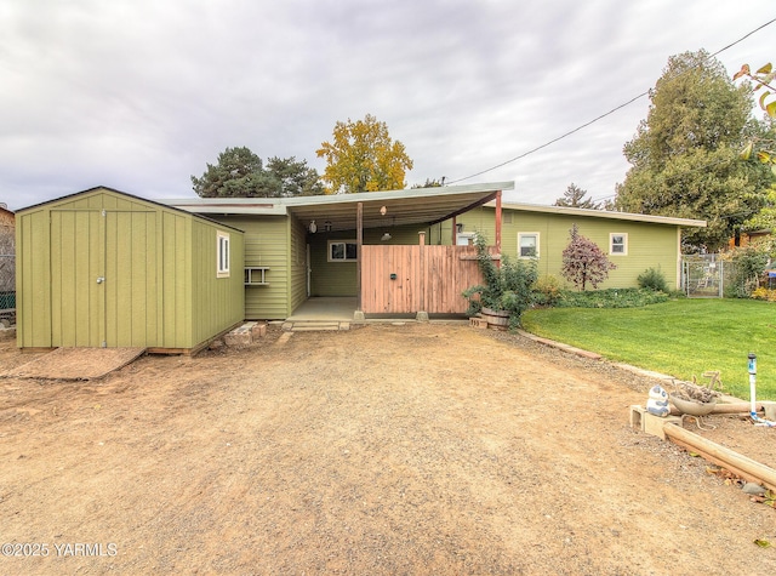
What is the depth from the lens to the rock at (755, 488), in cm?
207.0
